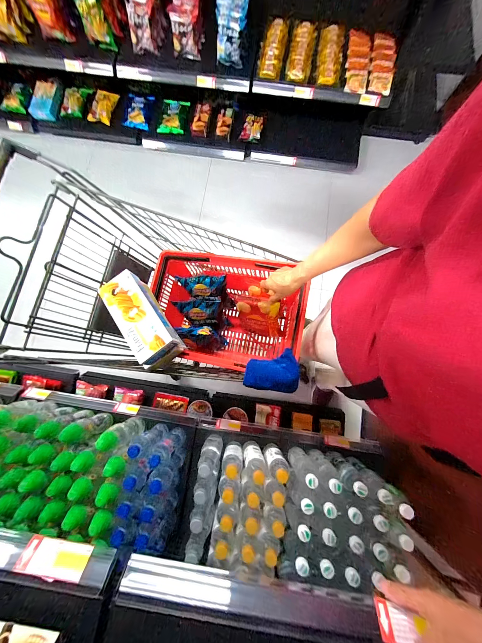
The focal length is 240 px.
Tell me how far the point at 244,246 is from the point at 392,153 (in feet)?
5.337

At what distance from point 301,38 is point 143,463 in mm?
1868

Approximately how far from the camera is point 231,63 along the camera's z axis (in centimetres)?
110.9

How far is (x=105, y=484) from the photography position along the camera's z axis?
68.9cm

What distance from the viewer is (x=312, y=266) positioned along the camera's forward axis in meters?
0.517

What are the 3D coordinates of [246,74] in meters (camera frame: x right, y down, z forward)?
(0.026, -1.154, 1.121)

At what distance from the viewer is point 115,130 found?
141.0 cm

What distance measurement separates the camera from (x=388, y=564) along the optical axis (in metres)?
0.628

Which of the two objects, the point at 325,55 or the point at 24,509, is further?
the point at 325,55

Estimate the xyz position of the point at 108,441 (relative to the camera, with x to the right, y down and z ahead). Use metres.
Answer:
(-0.386, 0.350, 0.698)

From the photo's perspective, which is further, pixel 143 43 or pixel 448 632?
pixel 143 43

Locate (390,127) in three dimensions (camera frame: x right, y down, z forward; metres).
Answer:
(0.964, -1.254, 1.551)

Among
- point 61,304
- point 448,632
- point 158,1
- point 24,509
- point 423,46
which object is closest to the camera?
point 448,632

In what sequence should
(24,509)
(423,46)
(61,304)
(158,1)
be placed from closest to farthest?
1. (61,304)
2. (24,509)
3. (158,1)
4. (423,46)

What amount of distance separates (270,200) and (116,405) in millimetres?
1437

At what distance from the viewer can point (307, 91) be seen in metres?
1.148

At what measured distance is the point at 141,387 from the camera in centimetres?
123.6

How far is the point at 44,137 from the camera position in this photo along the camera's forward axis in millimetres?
1416

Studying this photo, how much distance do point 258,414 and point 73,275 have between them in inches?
36.74

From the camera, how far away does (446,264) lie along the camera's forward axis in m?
0.201

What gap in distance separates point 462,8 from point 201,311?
2.208 metres

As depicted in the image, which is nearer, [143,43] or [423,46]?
[143,43]

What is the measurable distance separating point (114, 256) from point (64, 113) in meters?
1.259
